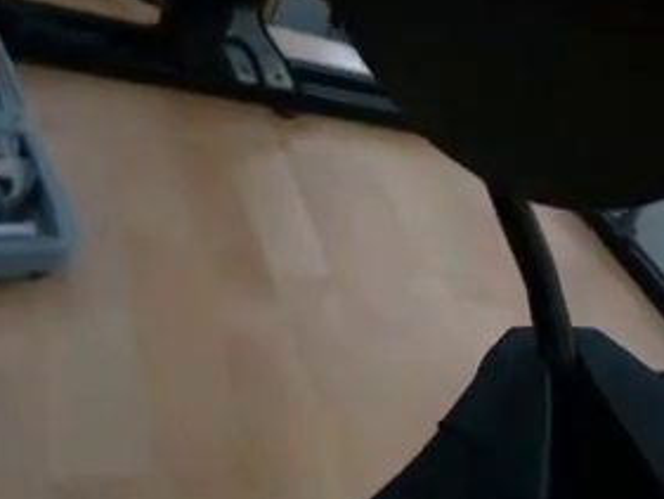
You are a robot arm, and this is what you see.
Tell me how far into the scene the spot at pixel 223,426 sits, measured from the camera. Roughly 0.401 metres.
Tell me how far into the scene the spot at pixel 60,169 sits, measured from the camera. Roughly 0.531 metres.
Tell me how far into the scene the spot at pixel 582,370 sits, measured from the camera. Roughly 0.086 metres.
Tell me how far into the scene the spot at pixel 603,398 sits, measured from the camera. Roughly 0.077 metres.
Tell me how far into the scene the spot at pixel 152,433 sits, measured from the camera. Roughly 0.387 metres.
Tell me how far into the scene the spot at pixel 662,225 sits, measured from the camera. Roughly 2.826 metres.
